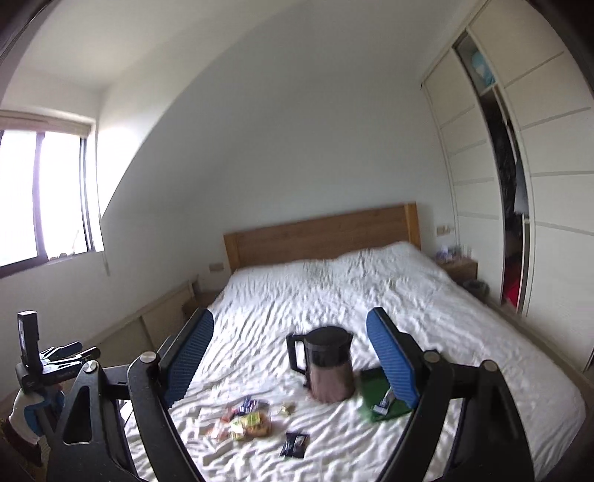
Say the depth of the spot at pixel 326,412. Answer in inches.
21.3 inches
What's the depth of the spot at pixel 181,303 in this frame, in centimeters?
203.7 centimeters
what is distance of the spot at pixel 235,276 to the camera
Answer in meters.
1.934 meters
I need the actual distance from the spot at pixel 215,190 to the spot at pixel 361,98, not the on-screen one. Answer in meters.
1.754 meters
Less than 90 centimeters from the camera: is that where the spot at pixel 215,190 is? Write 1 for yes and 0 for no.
0
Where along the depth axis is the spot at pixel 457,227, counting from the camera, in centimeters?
186.8 centimeters
